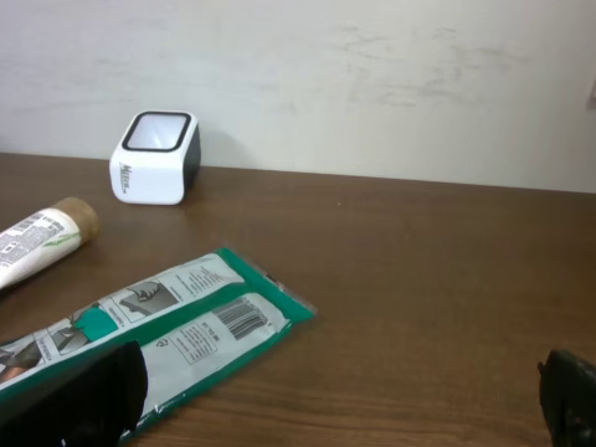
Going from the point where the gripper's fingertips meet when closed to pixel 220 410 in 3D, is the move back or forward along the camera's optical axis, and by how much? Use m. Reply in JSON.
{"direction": "forward", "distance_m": 0.181}

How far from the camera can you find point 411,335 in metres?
0.333

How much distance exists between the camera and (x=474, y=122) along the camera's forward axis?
55.7 cm

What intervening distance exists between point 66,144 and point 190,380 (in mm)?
537

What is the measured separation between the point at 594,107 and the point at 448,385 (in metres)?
0.473

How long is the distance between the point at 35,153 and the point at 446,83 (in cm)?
64.8

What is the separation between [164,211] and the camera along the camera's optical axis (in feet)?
1.699

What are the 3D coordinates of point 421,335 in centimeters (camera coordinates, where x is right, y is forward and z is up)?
(10.5, 33.1, -9.5)

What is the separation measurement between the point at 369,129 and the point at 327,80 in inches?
3.66

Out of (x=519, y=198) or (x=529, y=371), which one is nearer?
(x=529, y=371)

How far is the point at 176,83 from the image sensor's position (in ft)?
1.943

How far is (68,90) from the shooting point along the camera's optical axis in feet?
2.036

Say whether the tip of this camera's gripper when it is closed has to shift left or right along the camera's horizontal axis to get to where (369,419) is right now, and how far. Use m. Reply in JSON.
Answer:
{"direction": "right", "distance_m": 0.040}

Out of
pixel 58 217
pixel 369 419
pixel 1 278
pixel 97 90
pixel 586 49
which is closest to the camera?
pixel 369 419

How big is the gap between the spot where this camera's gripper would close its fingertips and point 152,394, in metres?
0.218

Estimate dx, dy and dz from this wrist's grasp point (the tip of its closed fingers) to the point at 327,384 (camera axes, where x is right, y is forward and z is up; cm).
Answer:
(1.4, 19.7, -8.2)

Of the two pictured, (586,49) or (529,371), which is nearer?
(529,371)

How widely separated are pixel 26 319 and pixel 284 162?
0.388 m

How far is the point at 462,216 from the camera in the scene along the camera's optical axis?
0.515m

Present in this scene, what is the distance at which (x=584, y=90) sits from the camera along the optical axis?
1.681 ft

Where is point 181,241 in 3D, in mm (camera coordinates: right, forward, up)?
(-127, 458, -20)

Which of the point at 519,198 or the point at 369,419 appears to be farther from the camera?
the point at 519,198

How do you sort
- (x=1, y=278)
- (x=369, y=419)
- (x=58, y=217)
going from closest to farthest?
(x=369, y=419) < (x=1, y=278) < (x=58, y=217)

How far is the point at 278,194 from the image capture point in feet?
1.857

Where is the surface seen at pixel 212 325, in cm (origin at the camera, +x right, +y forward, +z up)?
(-6.5, 31.8, -7.9)

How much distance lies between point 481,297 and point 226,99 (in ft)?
1.426

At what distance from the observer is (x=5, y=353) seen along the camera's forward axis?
11.71 inches
